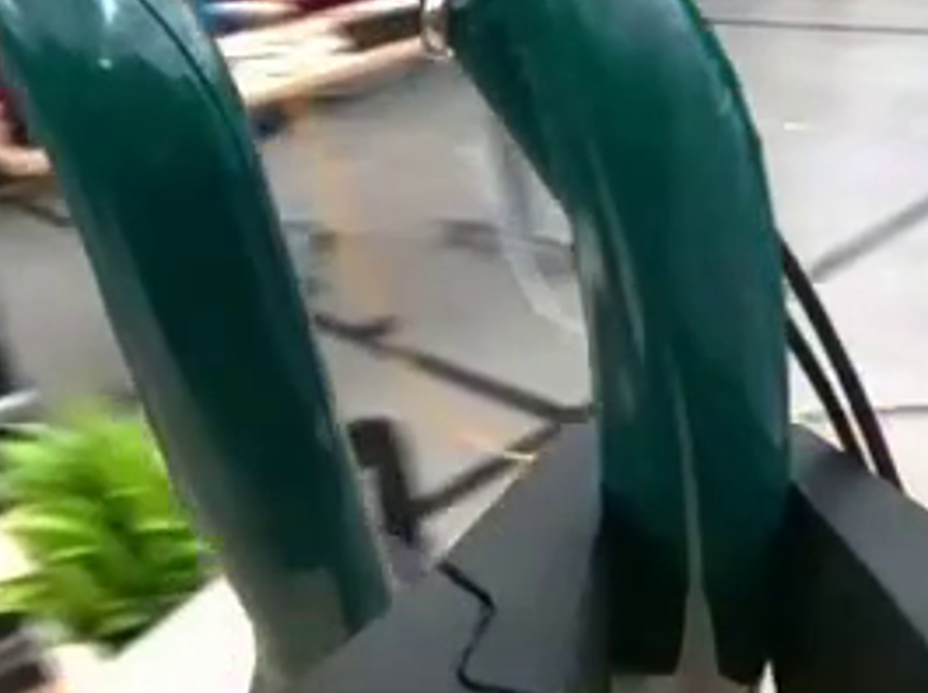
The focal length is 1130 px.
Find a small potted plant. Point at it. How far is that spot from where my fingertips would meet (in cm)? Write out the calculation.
Where the fingertips would meet: at (675, 467), depth ≈ 10.9 cm
Small potted plant: at (96, 519), depth ≈ 47.9 cm
Forward = object depth - fingertip depth = 47.9 - 10.9 = 37.0 cm
Right of the fingertips ≈ -21.0 cm
Down from the fingertips ≈ 8.6 cm
Total distance = sqrt(forward^2 + right^2 + down^2) = sqrt(37.0^2 + (-21.0)^2 + 8.6^2) = 43.4 cm
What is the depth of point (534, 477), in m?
0.091
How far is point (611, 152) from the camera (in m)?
0.077
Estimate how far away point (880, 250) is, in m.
3.121
